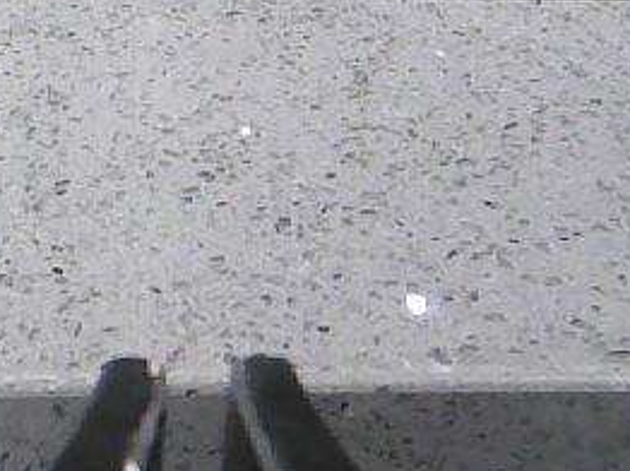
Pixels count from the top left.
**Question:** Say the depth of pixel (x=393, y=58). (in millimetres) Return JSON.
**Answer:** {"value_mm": 259}

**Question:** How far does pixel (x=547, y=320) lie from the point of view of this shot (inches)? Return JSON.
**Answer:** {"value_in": 7.9}

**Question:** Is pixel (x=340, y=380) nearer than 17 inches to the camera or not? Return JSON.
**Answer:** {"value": true}

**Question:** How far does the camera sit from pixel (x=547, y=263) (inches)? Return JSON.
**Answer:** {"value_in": 8.4}

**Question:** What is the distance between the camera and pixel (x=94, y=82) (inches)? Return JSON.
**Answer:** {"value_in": 9.5}

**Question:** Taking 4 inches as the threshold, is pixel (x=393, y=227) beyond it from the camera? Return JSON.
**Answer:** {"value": true}

